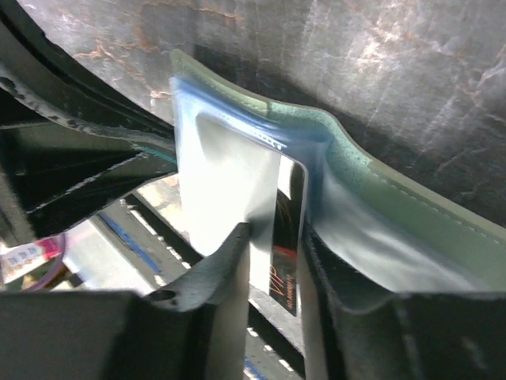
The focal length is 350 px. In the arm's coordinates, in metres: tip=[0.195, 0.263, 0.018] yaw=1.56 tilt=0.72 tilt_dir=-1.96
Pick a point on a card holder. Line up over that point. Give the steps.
Card holder: pixel (436, 236)
Spot straight below the gripper: (275, 228)
Error right in the image ≈ 0.060 m
Error up in the image ≈ 0.027 m (measured parallel to the ground, though from here the point appears below the landing spot)
Image right, in the arm's axes = (cos(yaw), sin(yaw)) = (cos(1.56), sin(1.56)) = (0.011, 1.000)
Image up, in the arm's axes = (-sin(yaw), cos(yaw)) = (-1.000, 0.011)
Move = error right · image right + error up · image up = 0.060 · (0.011, 1.000) + 0.027 · (-1.000, 0.011) = (-0.026, 0.060) m
New position = tip + move = (0.195, 0.263) + (-0.026, 0.060) = (0.169, 0.323) m
Length of the move = √((-0.026)² + 0.060²) = 0.065 m
Already lined up (within 0.02 m)? 0.065 ≥ 0.02, so no
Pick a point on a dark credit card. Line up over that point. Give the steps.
Dark credit card: pixel (290, 228)
Spot straight below the gripper: (275, 228)
Error right in the image ≈ 0.011 m
Error up in the image ≈ 0.010 m
Image right, in the arm's axes = (cos(yaw), sin(yaw)) = (cos(1.56), sin(1.56)) = (0.011, 1.000)
Image up, in the arm's axes = (-sin(yaw), cos(yaw)) = (-1.000, 0.011)
Move = error right · image right + error up · image up = 0.011 · (0.011, 1.000) + 0.010 · (-1.000, 0.011) = (-0.010, 0.011) m
New position = tip + move = (0.195, 0.263) + (-0.010, 0.011) = (0.185, 0.274) m
Length of the move = √((-0.010)² + 0.011²) = 0.015 m
Already lined up (within 0.02 m)? 0.015 < 0.02, so yes
